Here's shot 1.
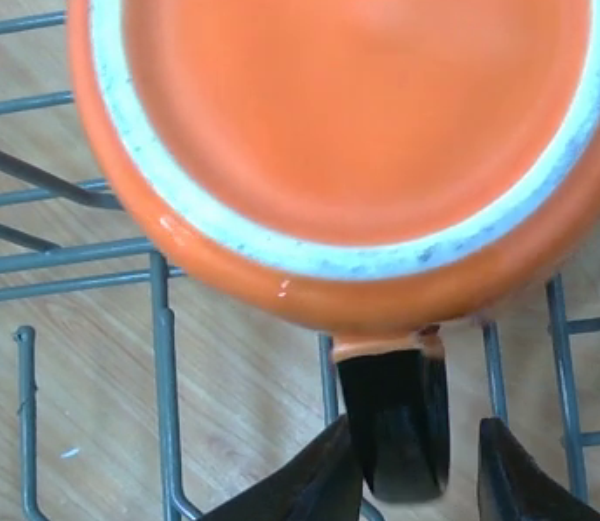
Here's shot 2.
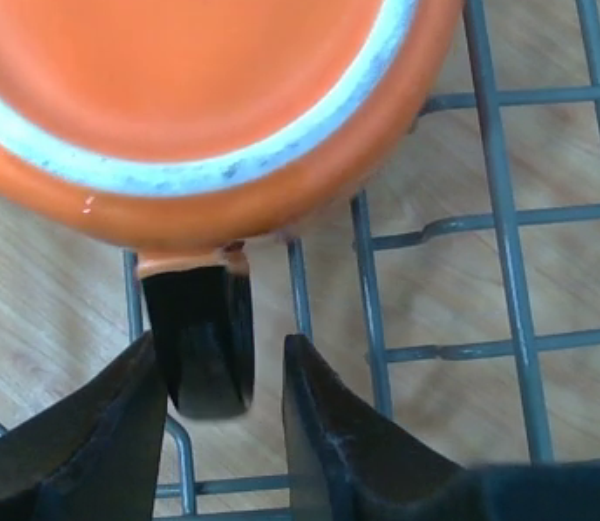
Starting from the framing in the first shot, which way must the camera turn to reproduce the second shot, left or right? right
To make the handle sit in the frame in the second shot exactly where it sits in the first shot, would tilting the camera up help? yes
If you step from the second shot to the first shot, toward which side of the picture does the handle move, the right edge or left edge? right edge
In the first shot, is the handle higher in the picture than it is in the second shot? no
